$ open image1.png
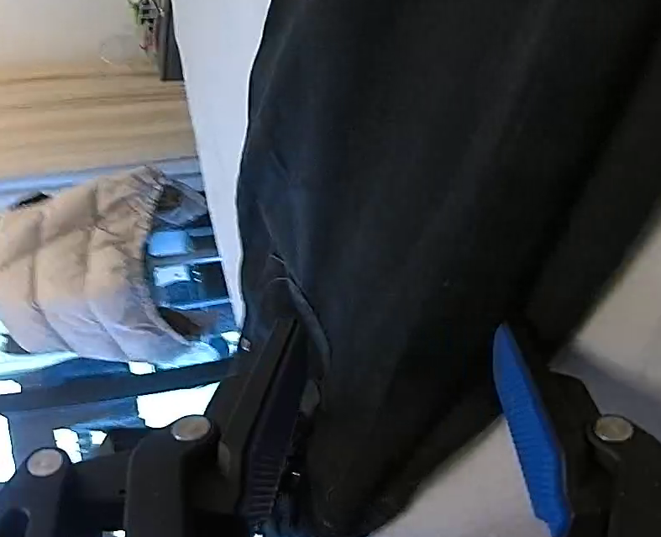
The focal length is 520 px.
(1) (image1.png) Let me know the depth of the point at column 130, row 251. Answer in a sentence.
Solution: Measured from the camera, the point at column 130, row 251 is 4.3 ft away.
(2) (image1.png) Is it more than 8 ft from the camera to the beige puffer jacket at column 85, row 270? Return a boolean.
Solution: False
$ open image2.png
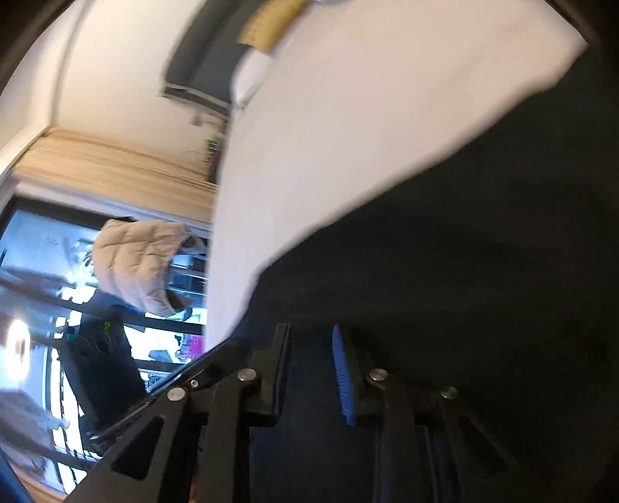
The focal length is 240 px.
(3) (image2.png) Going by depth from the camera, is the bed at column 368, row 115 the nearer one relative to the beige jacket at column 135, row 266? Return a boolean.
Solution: True
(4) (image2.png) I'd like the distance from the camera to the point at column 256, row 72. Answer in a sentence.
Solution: The camera is separated from the point at column 256, row 72 by 3.4 ft.
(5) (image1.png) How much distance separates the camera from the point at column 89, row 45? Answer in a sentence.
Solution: The point at column 89, row 45 appears at a camera distance of 7.3 ft.
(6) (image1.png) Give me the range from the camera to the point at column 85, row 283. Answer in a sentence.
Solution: The depth of the point at column 85, row 283 is 4.2 ft.
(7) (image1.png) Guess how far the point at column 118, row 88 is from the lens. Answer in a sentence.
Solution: Seen from the camera, the point at column 118, row 88 lies at a depth of 7.2 ft.
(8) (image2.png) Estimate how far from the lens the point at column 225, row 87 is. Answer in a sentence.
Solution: The camera is separated from the point at column 225, row 87 by 4.7 ft.
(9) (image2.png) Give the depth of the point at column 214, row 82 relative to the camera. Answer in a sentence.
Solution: In camera coordinates, the point at column 214, row 82 has a depth of 4.5 ft.
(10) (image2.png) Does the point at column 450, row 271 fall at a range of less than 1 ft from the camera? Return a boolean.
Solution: True
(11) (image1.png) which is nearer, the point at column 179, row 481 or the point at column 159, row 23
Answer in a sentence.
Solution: When the point at column 179, row 481 and the point at column 159, row 23 are compared by distance to the camera, the closer is the point at column 179, row 481.
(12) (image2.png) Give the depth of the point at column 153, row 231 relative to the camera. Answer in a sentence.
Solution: The distance from the camera to the point at column 153, row 231 is 3.6 ft.
